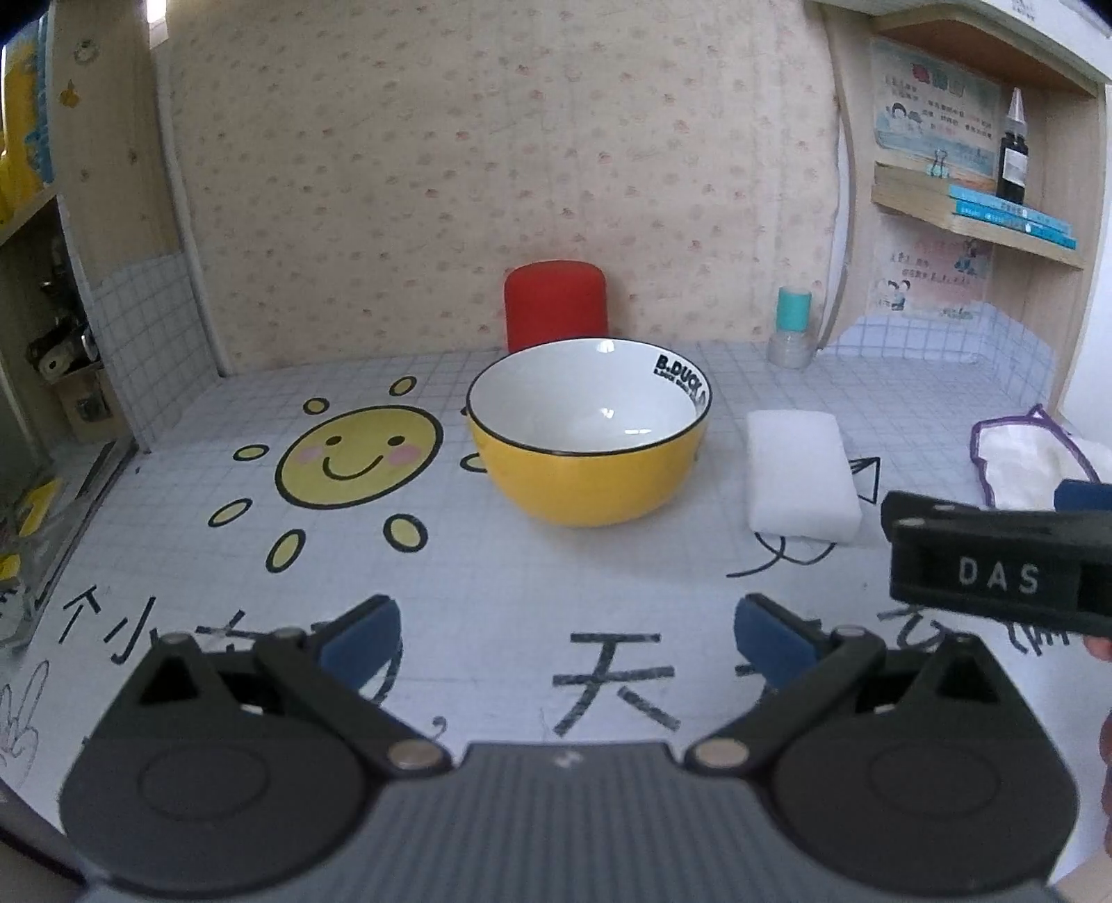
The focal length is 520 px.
If the smiling yellow sun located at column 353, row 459 stays put and the white sponge is nudged sideways toward it, is the white sponge nudged left or right?
Answer: left
To correct an aim that landed on the white sponge when the smiling yellow sun was the target, which way in the image should it move, right or left?
Answer: left
